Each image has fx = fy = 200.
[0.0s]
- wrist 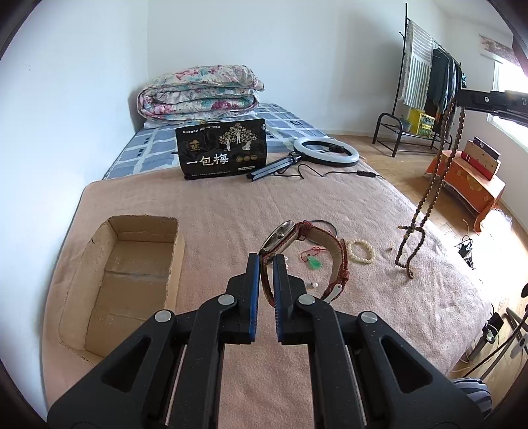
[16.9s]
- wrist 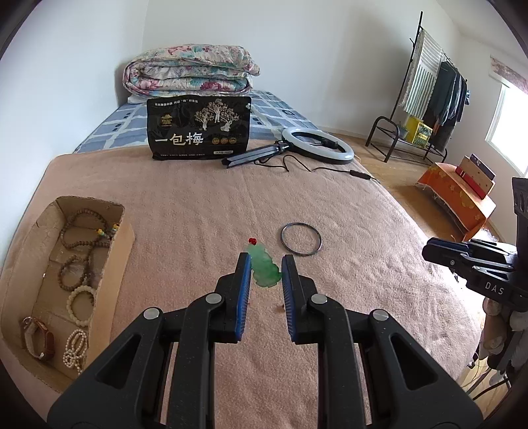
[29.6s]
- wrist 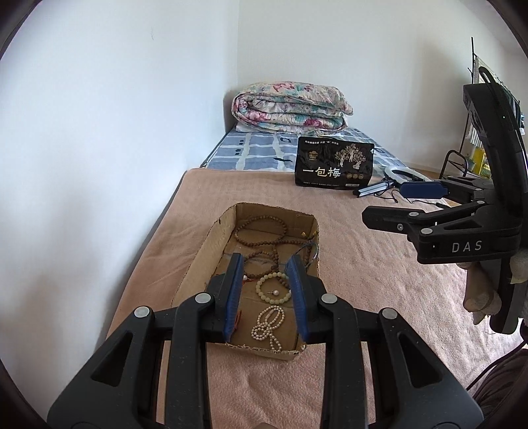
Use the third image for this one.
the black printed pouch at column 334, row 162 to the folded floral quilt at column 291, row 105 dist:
72.0 centimetres.
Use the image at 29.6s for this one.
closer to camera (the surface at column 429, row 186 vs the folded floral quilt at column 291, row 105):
The surface at column 429, row 186.
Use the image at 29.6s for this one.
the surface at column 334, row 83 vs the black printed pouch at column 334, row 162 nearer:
The black printed pouch at column 334, row 162.
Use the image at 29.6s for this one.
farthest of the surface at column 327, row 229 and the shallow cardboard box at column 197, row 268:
The surface at column 327, row 229.
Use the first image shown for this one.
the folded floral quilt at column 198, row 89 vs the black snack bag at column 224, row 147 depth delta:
44.2 centimetres.
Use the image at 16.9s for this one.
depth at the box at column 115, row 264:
18.9 centimetres.
